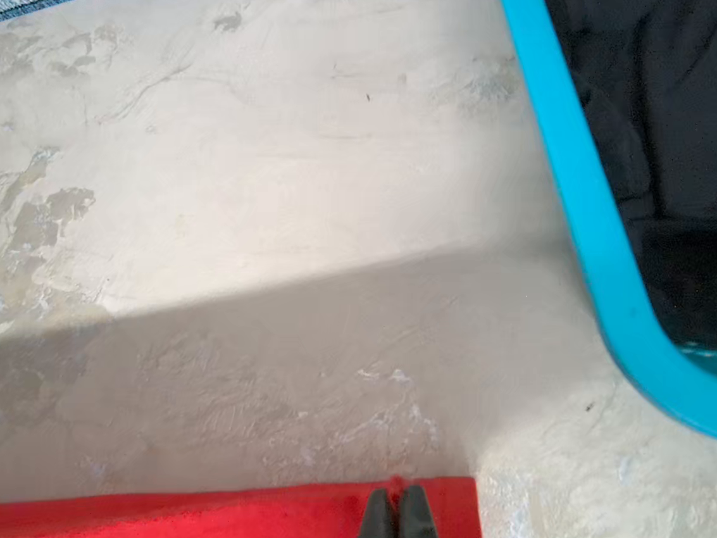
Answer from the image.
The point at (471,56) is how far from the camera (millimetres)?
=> Depth: 266mm.
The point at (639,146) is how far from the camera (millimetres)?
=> Depth: 178mm.
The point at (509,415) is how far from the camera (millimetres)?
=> Depth: 197mm.
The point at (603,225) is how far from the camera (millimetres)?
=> Depth: 111mm.
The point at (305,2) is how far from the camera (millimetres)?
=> Depth: 315mm.
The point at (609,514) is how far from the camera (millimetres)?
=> Depth: 174mm.
